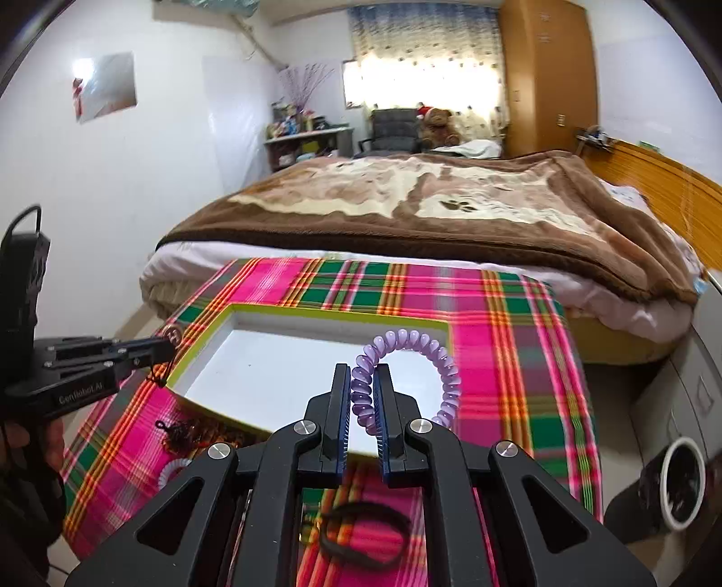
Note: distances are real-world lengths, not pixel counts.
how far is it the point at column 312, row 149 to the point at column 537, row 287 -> I get 252.9 cm.
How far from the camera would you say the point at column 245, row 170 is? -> Approximately 199.0 cm.
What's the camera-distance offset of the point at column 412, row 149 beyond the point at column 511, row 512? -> The point at column 412, row 149 sits 202.2 cm further back.
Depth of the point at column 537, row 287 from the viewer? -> 35.2 cm.
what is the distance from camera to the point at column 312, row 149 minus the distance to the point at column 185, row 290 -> The point at column 312, row 149 sits 162.9 cm further back.
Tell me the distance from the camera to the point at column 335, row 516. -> 16.4 cm from the camera.
